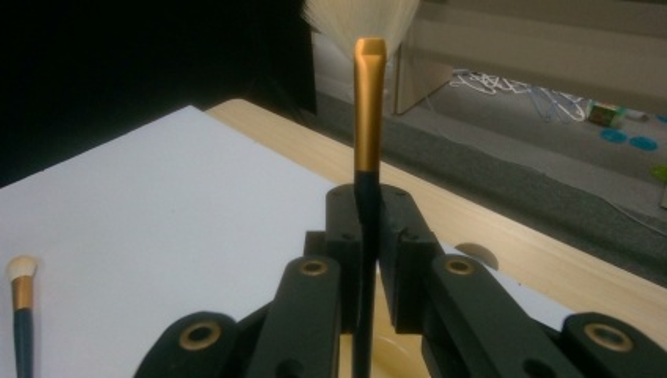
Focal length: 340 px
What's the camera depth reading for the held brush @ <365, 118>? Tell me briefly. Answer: Depth: 8.6 cm.
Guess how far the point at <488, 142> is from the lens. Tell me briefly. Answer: It's 171.5 cm away.
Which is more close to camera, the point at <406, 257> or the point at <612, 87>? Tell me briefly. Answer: the point at <406, 257>
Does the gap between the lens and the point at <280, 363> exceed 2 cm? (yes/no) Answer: yes
